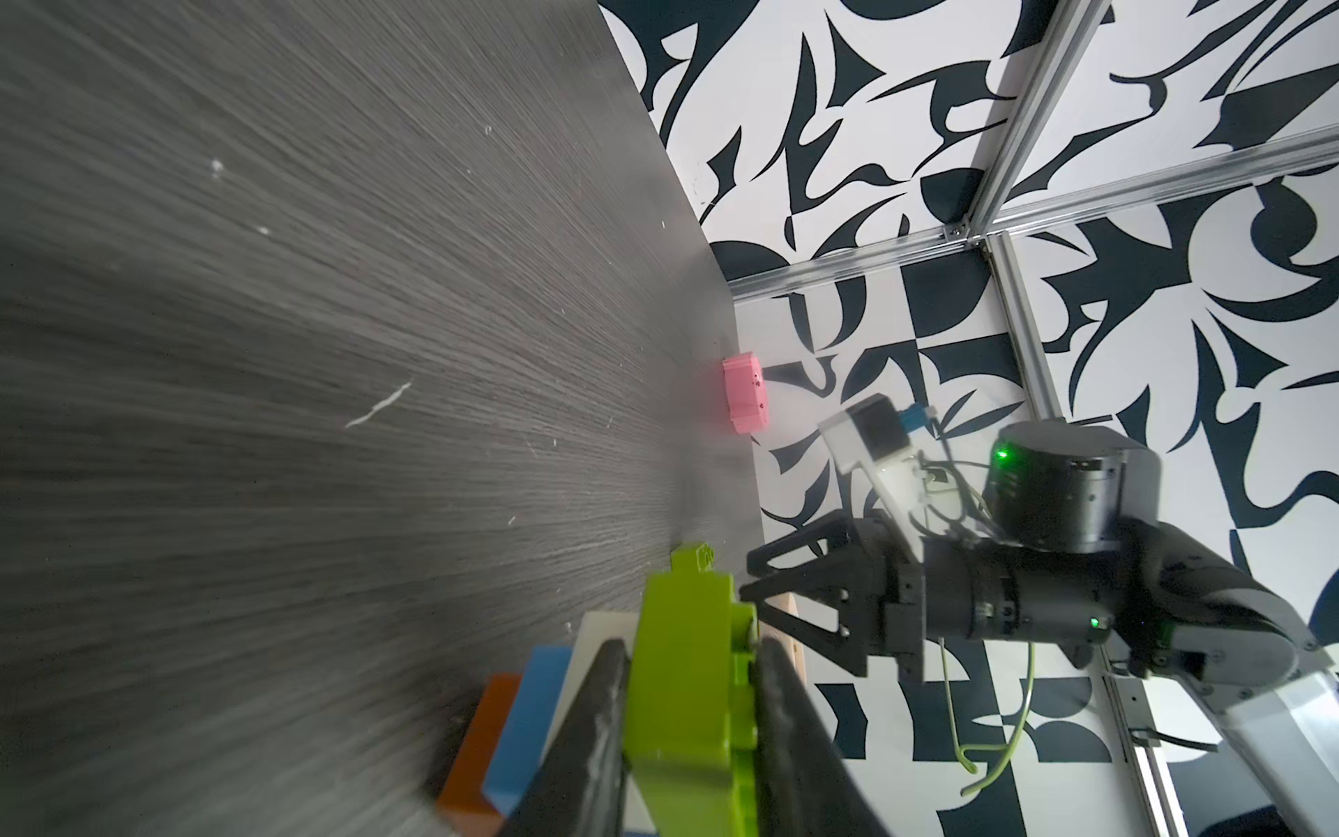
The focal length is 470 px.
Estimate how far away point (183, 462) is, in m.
0.084
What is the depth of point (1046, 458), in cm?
24.8
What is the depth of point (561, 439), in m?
0.209
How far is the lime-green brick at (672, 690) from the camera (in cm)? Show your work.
Real span ≈ 2.1 cm
Opposite edges: (628, 690), (752, 690)
Span in pixels = 752 - 628 = 124 px
Distance = focal length * real span / span in pixels = 470 * 2.1 / 124 = 8.0 cm
